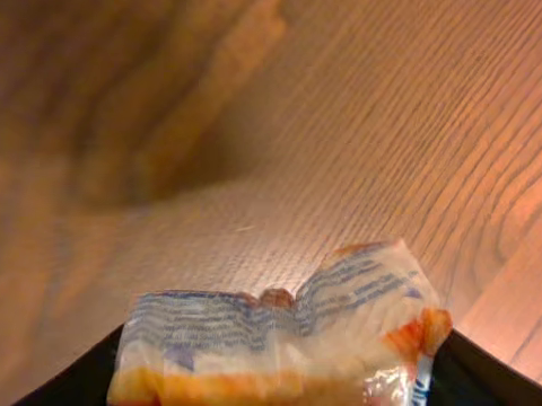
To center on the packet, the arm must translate right.
